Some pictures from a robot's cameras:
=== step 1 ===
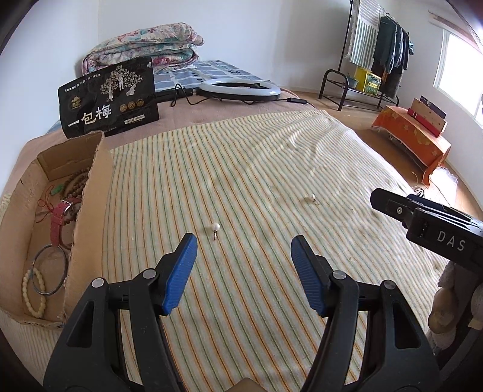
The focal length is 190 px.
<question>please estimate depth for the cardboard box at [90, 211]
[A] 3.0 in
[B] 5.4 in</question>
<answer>B</answer>
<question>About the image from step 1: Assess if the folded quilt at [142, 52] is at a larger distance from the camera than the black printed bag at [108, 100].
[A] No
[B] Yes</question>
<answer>B</answer>
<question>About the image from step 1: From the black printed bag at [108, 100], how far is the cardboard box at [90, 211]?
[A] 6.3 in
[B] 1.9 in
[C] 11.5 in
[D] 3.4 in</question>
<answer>C</answer>
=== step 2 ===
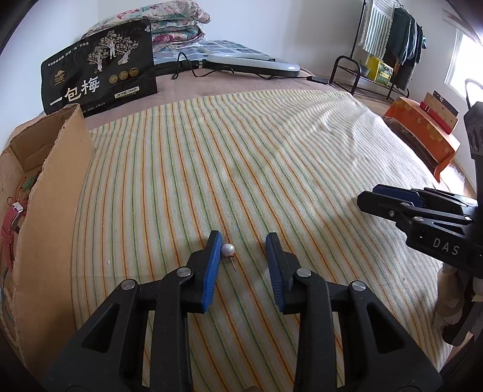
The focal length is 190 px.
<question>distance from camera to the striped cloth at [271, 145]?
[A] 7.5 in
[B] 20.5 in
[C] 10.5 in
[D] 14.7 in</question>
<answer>A</answer>
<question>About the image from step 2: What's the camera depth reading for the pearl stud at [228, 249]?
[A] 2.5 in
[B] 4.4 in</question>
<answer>B</answer>
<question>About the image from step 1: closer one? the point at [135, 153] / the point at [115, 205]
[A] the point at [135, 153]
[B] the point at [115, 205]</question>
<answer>B</answer>
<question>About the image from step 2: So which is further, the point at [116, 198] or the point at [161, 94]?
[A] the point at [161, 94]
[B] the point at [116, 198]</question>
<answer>A</answer>
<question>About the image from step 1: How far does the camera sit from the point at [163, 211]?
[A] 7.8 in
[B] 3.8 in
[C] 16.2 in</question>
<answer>A</answer>
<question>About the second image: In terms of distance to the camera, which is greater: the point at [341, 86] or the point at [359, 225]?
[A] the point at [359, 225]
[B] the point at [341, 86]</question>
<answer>B</answer>
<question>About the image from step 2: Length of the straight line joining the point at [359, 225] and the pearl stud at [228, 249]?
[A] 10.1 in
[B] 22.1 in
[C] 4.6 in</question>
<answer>C</answer>
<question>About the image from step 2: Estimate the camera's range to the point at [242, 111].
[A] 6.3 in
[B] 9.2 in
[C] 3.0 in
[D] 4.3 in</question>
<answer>B</answer>
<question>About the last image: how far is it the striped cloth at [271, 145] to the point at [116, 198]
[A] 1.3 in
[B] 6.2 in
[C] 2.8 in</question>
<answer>B</answer>
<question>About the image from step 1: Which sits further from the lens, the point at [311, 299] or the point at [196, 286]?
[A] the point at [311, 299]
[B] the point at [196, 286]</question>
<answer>B</answer>
